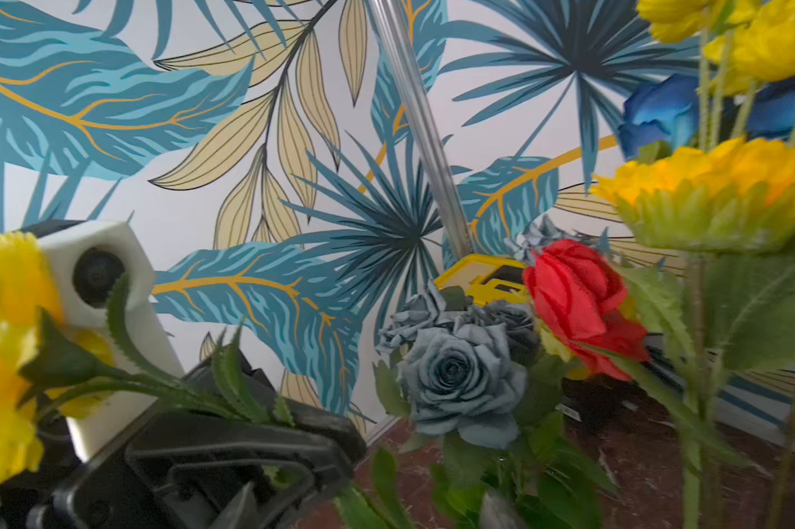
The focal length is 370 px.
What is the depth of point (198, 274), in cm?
60.8
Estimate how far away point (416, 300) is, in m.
0.353
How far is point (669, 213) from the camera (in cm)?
17.1
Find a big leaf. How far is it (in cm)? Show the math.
Location: (39, 89)
Edge pixels: (2, 151), (49, 16)
Span in the image = √((49 - 2)² + (151 - 16)²) = 143 px
Actual span ≈ 16.8 cm
Depth = focal length × actual span / span in the image = 370 × 16.8 / 143 = 43.5 cm
